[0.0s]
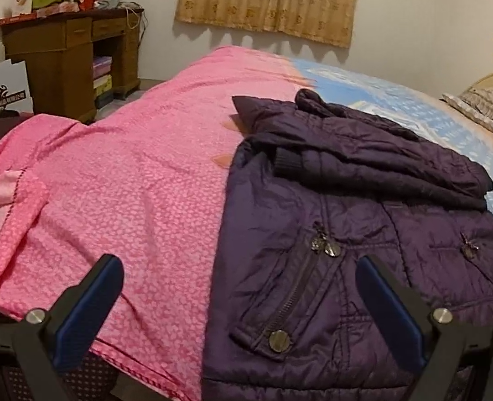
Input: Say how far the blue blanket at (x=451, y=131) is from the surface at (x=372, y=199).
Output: around 770 millimeters
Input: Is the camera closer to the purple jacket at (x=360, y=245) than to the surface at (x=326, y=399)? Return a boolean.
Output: false
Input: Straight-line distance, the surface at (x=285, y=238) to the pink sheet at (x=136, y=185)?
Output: around 160 millimeters
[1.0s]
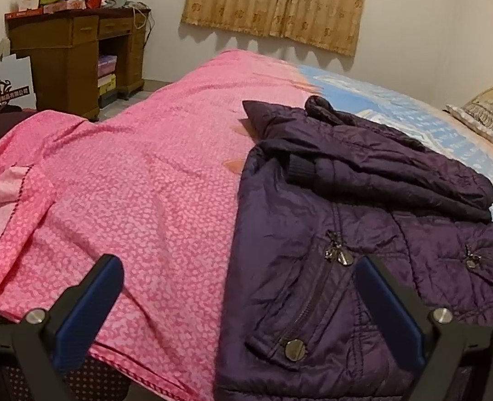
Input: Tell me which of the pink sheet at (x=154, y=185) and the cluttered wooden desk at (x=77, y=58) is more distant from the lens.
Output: the cluttered wooden desk
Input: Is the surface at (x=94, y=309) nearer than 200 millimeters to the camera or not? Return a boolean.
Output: true
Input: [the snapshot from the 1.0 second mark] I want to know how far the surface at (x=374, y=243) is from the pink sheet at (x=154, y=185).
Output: around 241 millimeters
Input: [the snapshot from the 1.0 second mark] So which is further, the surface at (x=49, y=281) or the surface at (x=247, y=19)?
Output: the surface at (x=247, y=19)
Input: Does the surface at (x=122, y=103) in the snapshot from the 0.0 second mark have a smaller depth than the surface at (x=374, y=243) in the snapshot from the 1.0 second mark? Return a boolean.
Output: false
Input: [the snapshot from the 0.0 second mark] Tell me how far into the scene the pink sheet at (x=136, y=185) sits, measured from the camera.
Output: around 279 millimeters
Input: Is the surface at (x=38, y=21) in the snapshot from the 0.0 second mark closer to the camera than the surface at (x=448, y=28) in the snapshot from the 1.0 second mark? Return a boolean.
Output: true
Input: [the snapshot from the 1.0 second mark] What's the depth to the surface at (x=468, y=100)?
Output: around 1578 millimeters
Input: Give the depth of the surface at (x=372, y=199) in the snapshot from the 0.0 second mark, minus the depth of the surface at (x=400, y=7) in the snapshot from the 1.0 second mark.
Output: -1371 millimeters
